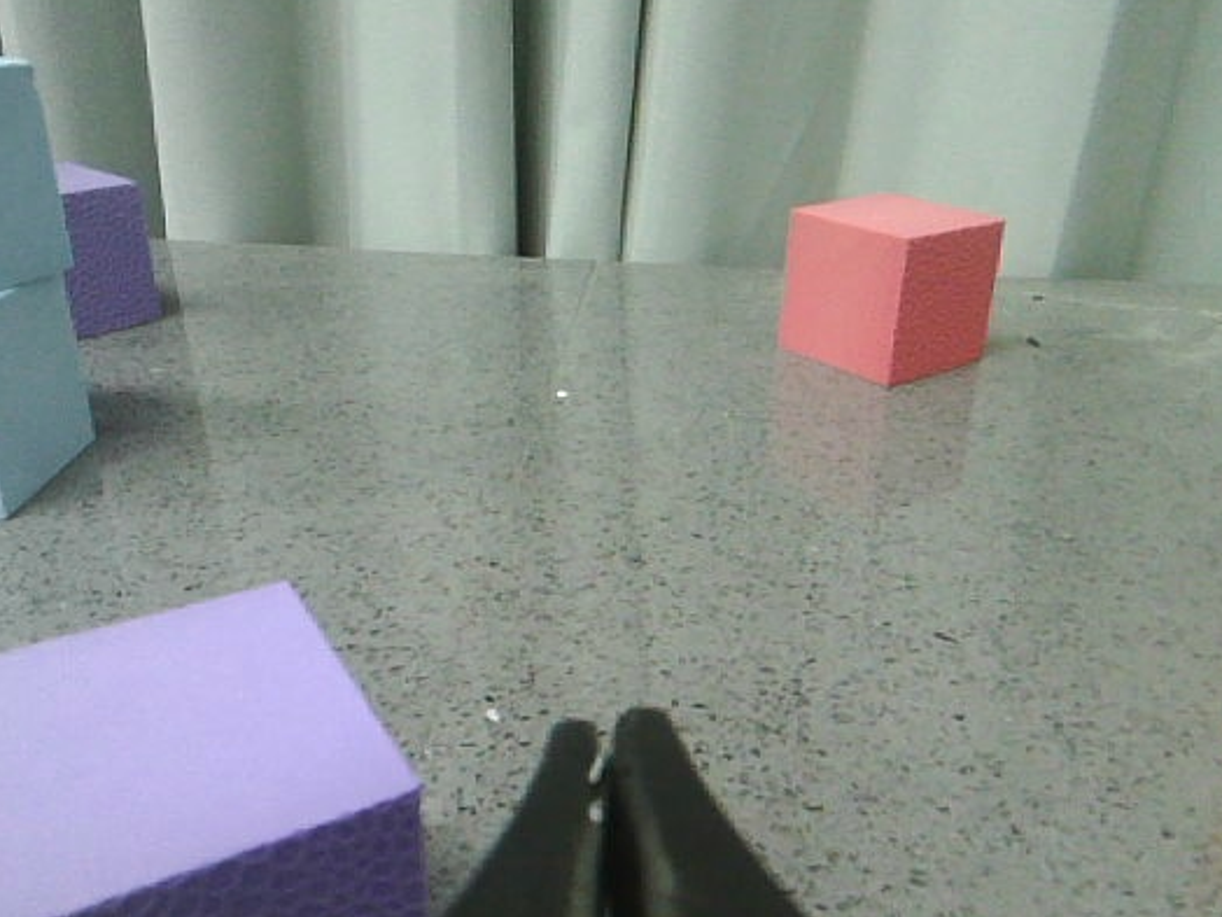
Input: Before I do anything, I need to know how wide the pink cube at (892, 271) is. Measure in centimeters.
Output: That'd be about 8.2 cm.
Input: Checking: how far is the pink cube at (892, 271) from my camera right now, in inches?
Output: The pink cube at (892, 271) sits about 17.3 in away.
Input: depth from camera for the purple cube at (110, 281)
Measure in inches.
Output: Looks like 19.2 in.
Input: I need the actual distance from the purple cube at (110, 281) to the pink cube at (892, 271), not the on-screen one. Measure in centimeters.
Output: My estimate is 32.2 cm.
